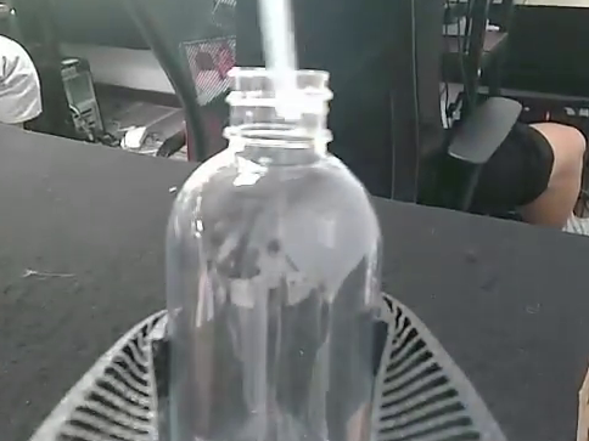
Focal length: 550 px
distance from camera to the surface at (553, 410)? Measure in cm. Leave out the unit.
29.5
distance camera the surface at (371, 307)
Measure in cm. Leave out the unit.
13.5
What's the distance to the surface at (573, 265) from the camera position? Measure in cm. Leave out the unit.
38.6
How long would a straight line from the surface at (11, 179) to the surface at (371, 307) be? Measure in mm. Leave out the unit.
538
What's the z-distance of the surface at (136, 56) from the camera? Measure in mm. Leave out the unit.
2120
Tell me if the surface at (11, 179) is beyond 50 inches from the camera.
No.
